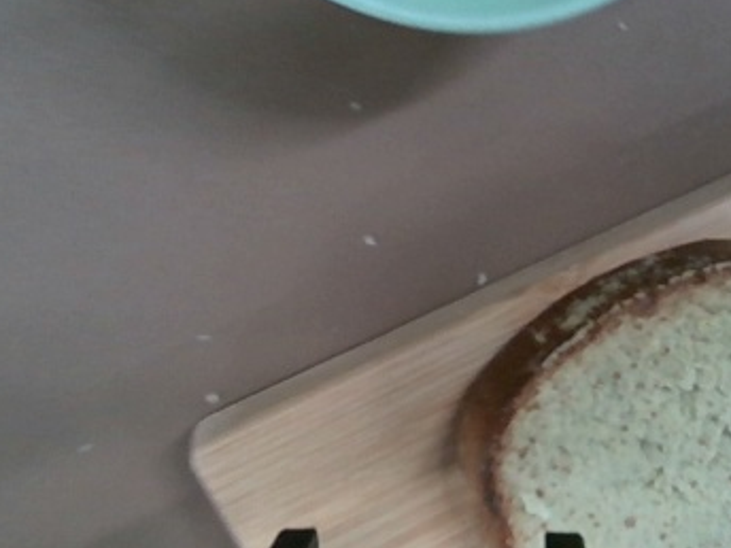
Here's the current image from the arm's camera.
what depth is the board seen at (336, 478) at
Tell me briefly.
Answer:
From the viewpoint of this photo, the board seen at (336, 478) is 0.205 m away.
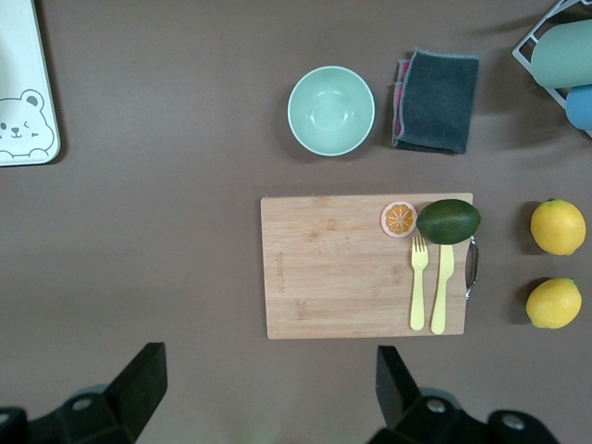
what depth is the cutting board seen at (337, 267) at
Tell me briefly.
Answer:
From the viewpoint of this photo, the cutting board seen at (337, 267) is 0.574 m away.
